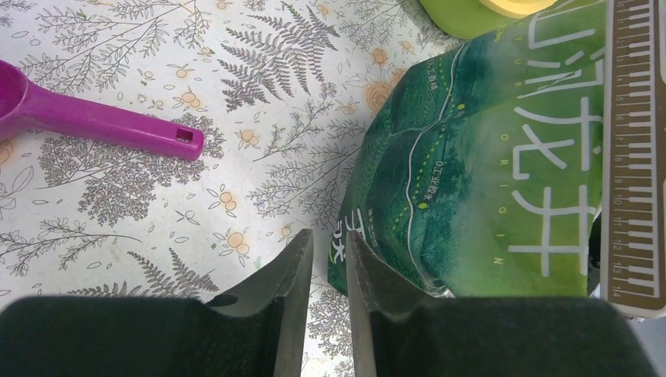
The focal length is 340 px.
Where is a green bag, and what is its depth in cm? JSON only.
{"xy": [473, 200], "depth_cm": 18.6}
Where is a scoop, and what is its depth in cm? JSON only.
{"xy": [33, 107], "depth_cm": 21.6}
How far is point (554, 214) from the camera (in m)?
0.158
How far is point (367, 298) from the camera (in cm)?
7.7
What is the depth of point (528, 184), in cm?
17.0
